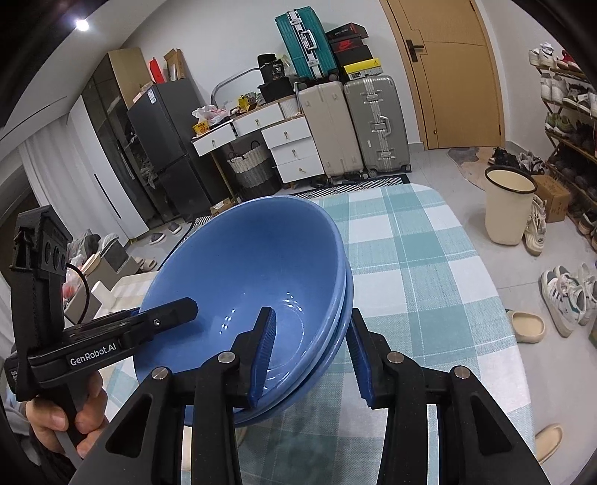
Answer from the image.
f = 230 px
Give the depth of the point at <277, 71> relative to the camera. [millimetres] 1390 mm
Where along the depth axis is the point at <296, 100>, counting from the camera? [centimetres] 153.6 cm
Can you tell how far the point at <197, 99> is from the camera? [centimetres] 187.5 cm
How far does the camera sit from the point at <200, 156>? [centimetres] 201.4 cm
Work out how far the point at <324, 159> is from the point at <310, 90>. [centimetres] 61.7 cm
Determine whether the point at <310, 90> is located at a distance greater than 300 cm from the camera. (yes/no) no
